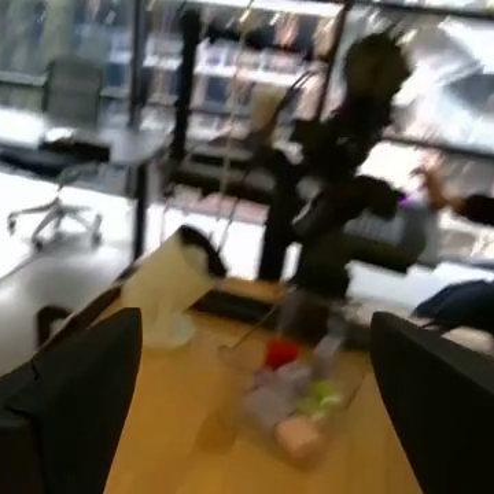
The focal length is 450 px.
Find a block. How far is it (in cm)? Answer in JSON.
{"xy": [298, 437], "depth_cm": 55.3}
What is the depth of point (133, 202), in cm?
243.6
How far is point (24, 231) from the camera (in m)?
3.024
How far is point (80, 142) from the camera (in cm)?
201.9
